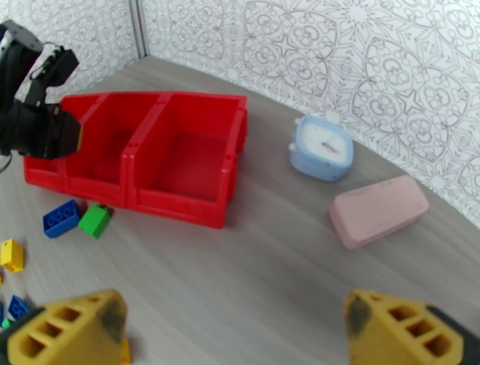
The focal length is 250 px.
To place a cup beside the blue brick at 61,218 on the side away from the blue clock, should it go left or right of the blue brick at 61,218 in the image? Answer: left
To move the blue clock farther from the frame's centre, would a right or left pan of the camera help? Answer: left
If the robot kept only the left half of the image, would the green brick at 94,220 still be visible? Answer: yes
To spot the blue brick at 61,218 near the end of an edge-to-edge sweep of the photo, should the sweep begin at the right or left edge? Answer: right
If the green brick at 94,220 slid straight toward the gripper, which way would it move across this image, left or right? Answer: right
